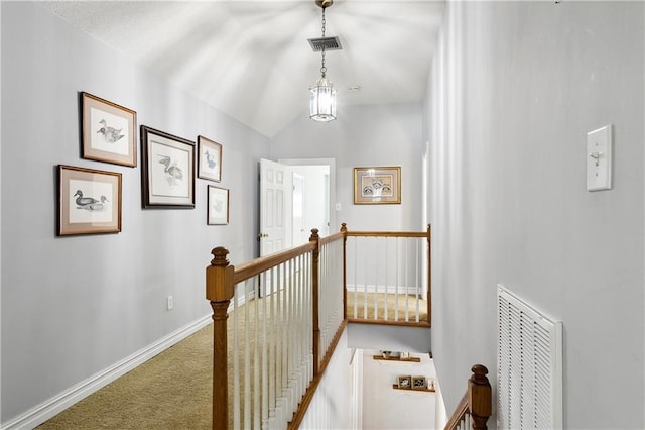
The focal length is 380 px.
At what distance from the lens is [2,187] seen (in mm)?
1899

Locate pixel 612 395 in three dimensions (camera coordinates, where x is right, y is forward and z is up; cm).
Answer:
(57, 74, -35)

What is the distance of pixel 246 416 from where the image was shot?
159cm

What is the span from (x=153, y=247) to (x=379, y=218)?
3148mm

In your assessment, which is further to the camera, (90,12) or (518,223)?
(90,12)

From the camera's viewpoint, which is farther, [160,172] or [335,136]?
[335,136]

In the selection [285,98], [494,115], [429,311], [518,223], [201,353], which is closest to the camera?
[518,223]

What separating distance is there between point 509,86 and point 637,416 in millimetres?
1089

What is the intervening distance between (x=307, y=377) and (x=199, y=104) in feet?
9.06

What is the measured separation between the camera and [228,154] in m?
4.41

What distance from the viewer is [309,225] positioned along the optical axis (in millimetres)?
7574

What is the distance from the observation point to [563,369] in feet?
3.13

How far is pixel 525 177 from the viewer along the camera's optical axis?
122 cm

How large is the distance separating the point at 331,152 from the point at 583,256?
4741 millimetres

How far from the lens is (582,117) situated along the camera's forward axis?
85cm

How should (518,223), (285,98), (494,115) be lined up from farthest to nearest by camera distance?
(285,98), (494,115), (518,223)

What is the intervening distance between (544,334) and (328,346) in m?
2.50

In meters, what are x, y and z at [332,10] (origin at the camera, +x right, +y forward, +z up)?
(0.08, 3.08, 1.68)

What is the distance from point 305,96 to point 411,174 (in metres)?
1.79

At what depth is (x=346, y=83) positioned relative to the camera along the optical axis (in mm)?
4609

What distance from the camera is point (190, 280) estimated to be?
365cm

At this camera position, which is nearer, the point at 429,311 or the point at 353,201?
the point at 429,311

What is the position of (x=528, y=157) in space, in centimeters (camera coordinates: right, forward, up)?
(65, 119, 18)
